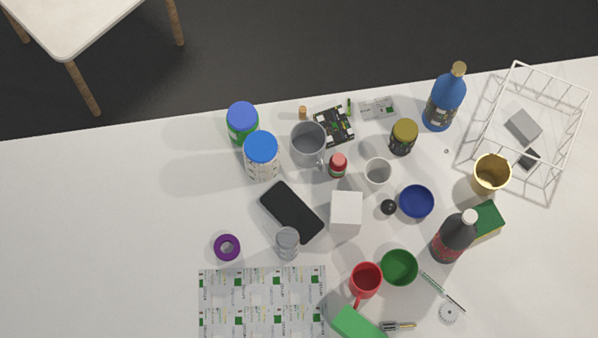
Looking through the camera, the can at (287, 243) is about 6 feet away.
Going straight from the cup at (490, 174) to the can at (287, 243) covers 2 feet.
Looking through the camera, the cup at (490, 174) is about 7 feet away.
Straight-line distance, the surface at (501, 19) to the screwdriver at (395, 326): 5 feet.
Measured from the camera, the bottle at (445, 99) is 6 feet away.
